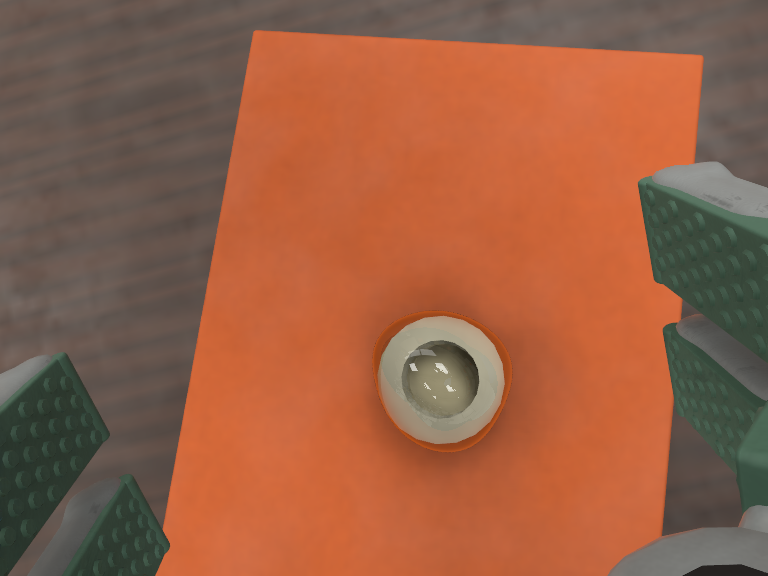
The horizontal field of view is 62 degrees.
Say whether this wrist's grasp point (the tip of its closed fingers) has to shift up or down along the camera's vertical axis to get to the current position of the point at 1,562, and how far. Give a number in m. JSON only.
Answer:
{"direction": "down", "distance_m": 0.022}

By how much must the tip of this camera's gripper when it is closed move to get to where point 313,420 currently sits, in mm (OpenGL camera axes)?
(-32, -43, -167)

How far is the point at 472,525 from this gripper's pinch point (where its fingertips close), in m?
0.18

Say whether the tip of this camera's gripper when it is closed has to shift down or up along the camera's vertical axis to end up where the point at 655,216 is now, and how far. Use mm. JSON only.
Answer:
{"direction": "up", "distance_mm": 31}

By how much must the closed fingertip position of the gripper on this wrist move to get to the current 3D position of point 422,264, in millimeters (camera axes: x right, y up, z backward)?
(19, 30, -170)

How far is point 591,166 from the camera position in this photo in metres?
0.29

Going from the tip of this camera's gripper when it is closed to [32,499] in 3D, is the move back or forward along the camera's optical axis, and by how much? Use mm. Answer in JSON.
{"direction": "back", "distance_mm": 23}

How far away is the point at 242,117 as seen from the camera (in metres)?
0.32

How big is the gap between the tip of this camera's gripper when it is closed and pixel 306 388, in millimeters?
175

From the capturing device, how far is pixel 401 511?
0.927 ft

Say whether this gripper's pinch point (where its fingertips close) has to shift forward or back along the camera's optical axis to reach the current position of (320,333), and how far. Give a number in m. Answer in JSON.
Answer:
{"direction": "forward", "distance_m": 0.172}

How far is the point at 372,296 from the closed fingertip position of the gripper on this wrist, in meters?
0.17

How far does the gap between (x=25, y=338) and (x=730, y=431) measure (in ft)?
1.71

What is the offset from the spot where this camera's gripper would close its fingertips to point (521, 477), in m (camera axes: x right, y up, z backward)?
(0.061, -0.064, -0.149)

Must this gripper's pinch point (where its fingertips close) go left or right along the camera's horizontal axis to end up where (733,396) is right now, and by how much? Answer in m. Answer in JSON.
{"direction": "right", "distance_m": 0.057}

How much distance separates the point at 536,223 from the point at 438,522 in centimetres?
14.1

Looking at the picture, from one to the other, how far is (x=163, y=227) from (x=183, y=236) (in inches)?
0.73

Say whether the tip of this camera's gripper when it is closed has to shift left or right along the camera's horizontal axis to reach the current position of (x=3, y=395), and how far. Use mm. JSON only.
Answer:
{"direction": "left", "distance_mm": 64}

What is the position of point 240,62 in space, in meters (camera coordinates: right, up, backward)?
(-0.114, 0.179, -0.507)

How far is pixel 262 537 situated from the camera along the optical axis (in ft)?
0.95
